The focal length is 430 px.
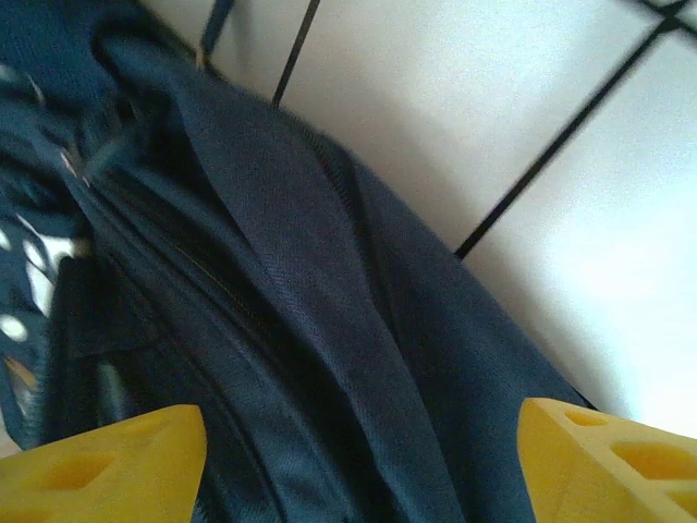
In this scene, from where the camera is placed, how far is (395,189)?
164mm

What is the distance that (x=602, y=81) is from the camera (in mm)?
118

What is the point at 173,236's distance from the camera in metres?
0.152

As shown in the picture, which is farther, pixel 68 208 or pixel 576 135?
pixel 68 208

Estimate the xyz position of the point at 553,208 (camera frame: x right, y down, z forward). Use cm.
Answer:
(6.5, -1.8, 13.6)

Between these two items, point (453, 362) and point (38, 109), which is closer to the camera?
point (453, 362)

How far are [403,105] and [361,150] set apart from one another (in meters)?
0.024

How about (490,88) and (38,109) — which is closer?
(490,88)

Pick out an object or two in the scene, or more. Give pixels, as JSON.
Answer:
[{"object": "dark fabric", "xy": [283, 305]}]

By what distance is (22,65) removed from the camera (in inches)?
6.99

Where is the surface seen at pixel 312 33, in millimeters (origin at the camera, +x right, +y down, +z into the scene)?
(-14, -88, 161)

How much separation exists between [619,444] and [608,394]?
91mm

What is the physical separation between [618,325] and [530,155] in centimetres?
6.1

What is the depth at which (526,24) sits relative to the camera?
0.404 feet

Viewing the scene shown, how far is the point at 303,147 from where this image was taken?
140 mm

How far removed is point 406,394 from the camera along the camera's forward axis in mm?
124

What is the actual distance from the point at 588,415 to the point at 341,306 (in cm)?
6.7

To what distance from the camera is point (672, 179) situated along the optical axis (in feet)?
0.383
